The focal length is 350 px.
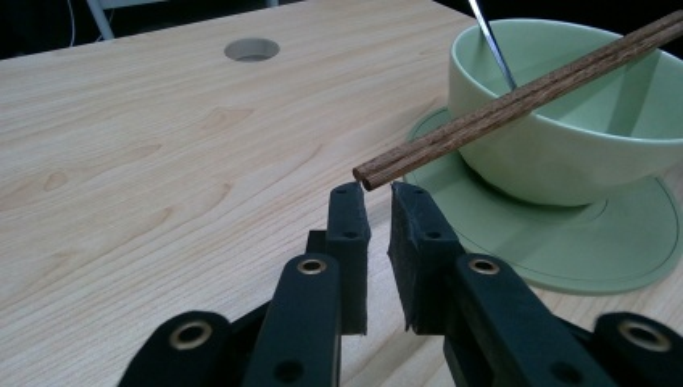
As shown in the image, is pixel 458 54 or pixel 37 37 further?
pixel 37 37

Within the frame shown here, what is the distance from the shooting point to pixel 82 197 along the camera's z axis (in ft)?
0.63

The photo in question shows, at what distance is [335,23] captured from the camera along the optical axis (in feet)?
1.21

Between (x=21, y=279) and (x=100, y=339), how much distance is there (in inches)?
2.09

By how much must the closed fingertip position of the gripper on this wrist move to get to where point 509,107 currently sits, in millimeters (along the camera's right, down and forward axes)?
(50, -38, 11)

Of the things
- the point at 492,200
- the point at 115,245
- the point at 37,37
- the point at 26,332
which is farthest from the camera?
the point at 37,37

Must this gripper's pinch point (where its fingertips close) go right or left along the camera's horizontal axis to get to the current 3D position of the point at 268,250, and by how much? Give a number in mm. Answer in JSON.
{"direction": "left", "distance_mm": 46}

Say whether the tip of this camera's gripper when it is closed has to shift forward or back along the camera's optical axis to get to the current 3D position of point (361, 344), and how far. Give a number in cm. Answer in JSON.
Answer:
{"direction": "forward", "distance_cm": 3.0}

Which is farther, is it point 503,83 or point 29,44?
point 29,44

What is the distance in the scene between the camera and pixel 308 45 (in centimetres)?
32.9

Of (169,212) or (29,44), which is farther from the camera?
(29,44)

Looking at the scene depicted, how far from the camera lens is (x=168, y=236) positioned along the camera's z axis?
0.577ft

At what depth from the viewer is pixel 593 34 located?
204 millimetres

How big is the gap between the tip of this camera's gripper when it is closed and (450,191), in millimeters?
101

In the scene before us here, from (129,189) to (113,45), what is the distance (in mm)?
197

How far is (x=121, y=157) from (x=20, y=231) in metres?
0.06

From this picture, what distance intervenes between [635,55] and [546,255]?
0.334 ft

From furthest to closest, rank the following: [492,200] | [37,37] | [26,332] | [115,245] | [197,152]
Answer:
[37,37]
[197,152]
[492,200]
[115,245]
[26,332]

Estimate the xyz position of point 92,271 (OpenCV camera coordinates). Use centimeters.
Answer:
(-11.5, 3.6, 16.1)

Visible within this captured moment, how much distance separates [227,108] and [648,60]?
0.26m

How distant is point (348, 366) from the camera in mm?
137

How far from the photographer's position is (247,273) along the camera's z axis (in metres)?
0.16

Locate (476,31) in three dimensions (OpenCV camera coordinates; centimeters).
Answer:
(7.8, -9.4, 20.1)

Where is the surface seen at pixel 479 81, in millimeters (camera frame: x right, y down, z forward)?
(86, -70, 217)

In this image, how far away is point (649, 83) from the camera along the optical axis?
18.9 cm

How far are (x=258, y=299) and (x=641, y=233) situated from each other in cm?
20.0

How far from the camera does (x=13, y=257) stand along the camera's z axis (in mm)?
164
